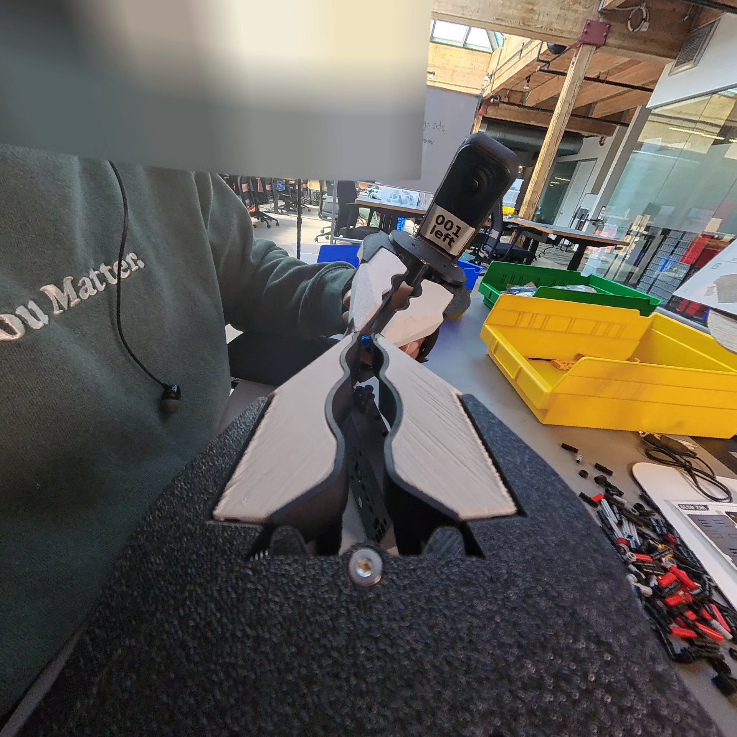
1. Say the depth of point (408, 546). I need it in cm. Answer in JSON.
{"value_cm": 21.7}
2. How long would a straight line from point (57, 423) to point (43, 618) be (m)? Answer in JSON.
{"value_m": 0.092}
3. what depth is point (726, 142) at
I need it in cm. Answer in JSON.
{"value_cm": 375.5}
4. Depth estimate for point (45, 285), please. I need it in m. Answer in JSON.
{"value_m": 0.161}
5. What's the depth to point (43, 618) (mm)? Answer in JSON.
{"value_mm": 148}
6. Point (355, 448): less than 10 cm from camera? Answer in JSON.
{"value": false}
